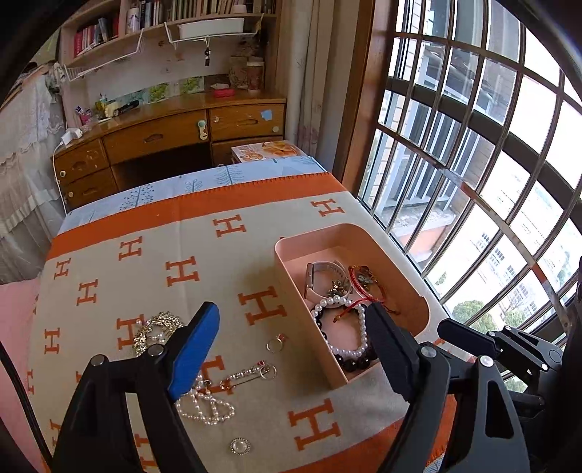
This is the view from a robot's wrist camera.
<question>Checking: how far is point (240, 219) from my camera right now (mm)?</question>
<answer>359 mm</answer>
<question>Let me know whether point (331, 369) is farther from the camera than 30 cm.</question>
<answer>no</answer>
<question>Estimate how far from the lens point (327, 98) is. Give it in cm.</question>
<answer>80 cm</answer>
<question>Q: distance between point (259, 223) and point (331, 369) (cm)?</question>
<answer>24 cm</answer>
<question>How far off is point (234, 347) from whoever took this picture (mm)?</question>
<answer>221 mm</answer>
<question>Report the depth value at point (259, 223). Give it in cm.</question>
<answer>35 cm</answer>
